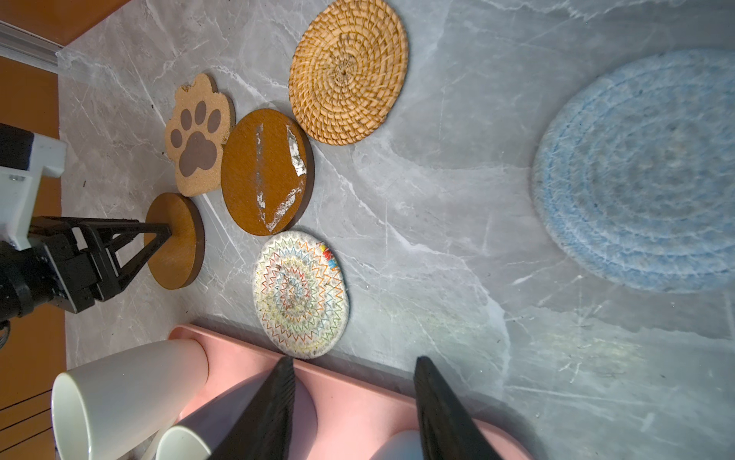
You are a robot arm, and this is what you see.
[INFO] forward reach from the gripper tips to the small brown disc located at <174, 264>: 191 millimetres.
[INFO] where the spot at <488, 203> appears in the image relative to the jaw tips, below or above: Above.
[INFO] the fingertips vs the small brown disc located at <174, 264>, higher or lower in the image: Lower.
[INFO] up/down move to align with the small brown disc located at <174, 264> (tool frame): 89 millimetres down.
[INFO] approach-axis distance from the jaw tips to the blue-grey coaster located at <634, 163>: 68 millimetres.
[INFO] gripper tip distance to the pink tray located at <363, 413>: 144 millimetres.
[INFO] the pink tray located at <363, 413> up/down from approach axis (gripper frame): 131 millimetres down.
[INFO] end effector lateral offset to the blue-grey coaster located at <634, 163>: 143 millimetres to the right.
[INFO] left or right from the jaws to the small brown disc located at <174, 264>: Left.
